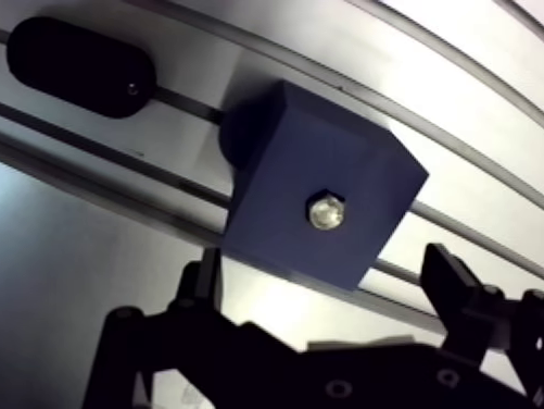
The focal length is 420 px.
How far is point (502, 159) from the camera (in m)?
0.246
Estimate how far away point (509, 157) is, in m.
0.245
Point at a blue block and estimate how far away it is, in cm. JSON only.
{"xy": [281, 152], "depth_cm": 18.0}
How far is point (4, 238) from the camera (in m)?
0.282
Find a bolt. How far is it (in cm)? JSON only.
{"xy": [325, 210], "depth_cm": 19.0}
